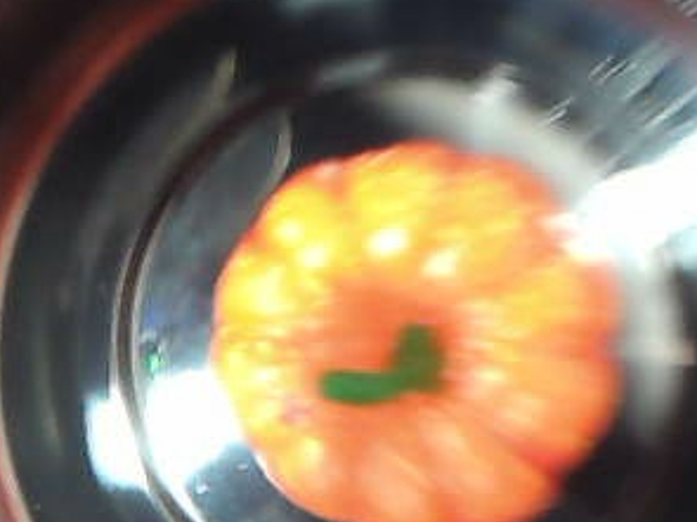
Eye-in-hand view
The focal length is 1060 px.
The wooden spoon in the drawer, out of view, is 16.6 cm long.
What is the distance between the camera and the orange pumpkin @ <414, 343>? 18.7cm
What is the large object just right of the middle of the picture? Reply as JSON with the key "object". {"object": "orange pumpkin with a green stem"}
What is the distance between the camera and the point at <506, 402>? 18.6cm
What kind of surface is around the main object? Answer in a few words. A shiny, round, dish-like surface
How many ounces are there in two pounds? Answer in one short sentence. There are 32 ounces in two pounds.
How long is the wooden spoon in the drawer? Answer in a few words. 16.6 cm
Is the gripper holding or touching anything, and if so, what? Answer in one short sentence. No gripper fingers are visible in the photo, so nothing can be seen being held or touched.
